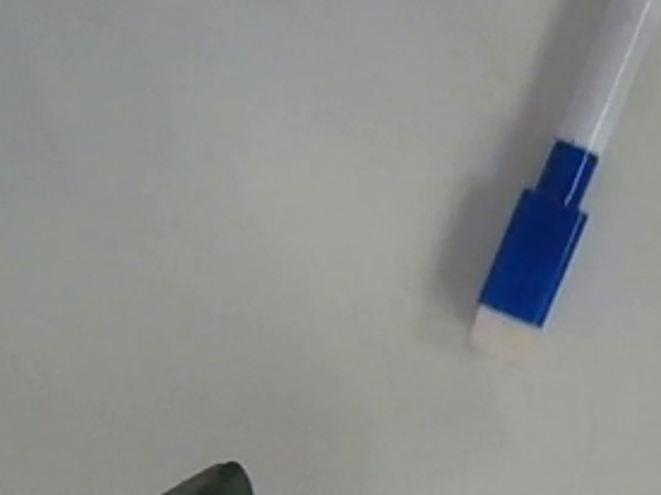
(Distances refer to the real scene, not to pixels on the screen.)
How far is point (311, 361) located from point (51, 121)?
2.42 inches

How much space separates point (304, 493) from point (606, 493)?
0.189 feet

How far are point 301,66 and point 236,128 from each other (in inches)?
0.63

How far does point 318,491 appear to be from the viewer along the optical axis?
0.197 meters

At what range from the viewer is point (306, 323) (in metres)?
0.196

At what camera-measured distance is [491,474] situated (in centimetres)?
19.3

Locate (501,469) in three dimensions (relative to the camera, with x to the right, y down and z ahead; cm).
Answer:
(3.2, 4.2, 19.2)

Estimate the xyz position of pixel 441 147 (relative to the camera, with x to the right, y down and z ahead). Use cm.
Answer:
(2.1, -1.8, 19.0)

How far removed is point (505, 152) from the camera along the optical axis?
18.9cm

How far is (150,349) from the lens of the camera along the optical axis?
0.656 ft

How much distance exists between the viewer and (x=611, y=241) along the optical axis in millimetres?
187

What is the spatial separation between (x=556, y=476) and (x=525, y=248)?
0.147 feet

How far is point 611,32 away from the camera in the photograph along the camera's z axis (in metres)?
0.184

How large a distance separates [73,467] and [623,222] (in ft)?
0.367

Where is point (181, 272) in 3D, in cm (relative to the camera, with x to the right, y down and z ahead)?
(-2.6, 0.5, 19.8)

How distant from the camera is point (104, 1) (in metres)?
0.197

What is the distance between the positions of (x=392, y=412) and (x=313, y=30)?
0.230 ft

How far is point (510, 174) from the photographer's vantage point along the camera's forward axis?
189mm
